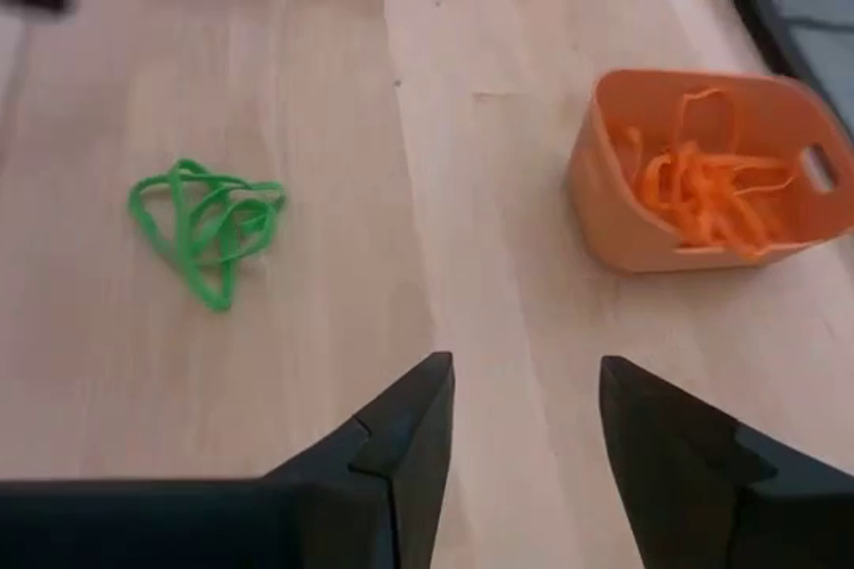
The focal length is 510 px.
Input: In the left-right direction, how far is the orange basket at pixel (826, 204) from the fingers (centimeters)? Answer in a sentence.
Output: Taken left-right from the claw, the orange basket at pixel (826, 204) is located 19 centimeters to the right.
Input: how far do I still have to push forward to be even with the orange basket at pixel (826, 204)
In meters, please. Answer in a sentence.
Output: Only counting the approach direction, the orange basket at pixel (826, 204) is forward of the fingertip plane by 0.20 meters.
